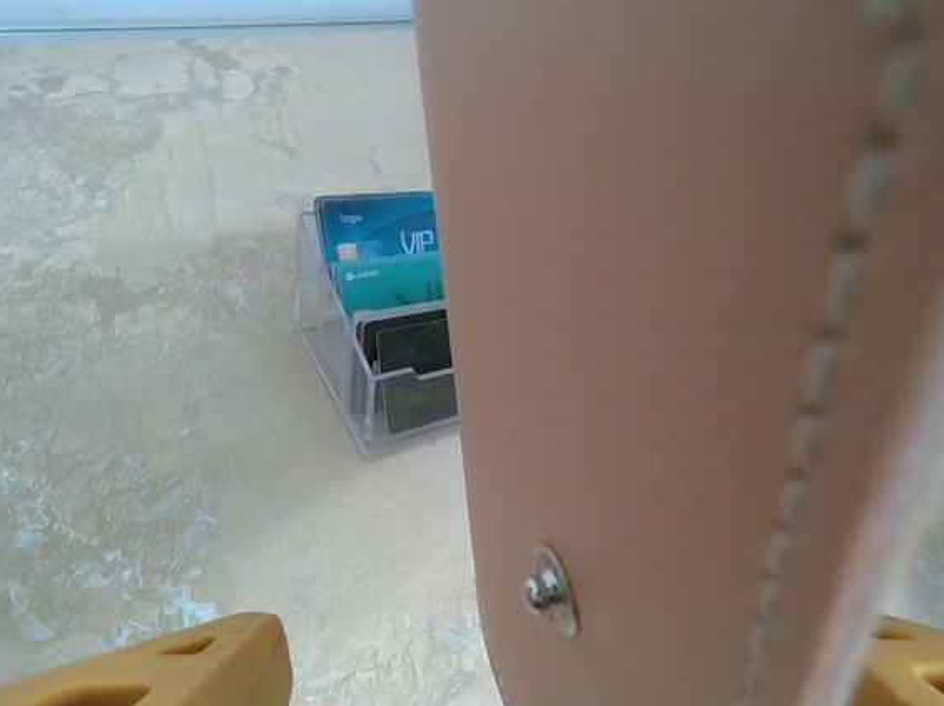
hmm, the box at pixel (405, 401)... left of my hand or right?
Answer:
left
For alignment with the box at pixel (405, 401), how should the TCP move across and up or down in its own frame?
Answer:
2.5 inches left, 3.0 inches down
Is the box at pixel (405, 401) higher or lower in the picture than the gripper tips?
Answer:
higher
